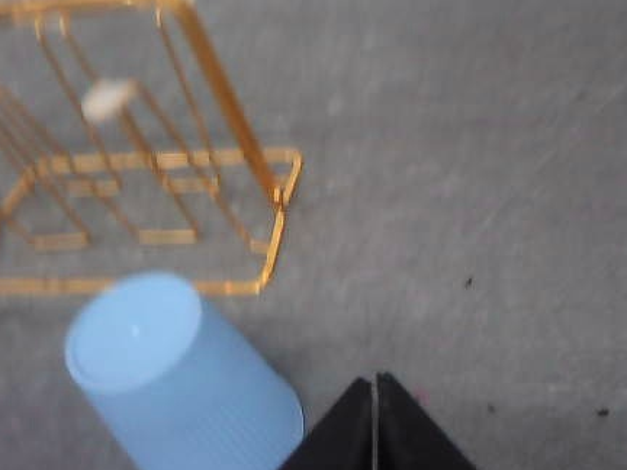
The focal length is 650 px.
<question>Depth reading at pixel (279,183) (cm)?</question>
<answer>47.3 cm.</answer>
<question>How far away from the viewer does pixel (520,113) sit (cm)?</question>
<answer>45.8 cm.</answer>
<question>please estimate depth for pixel (378,325)
(in cm)</question>
<answer>37.2 cm.</answer>
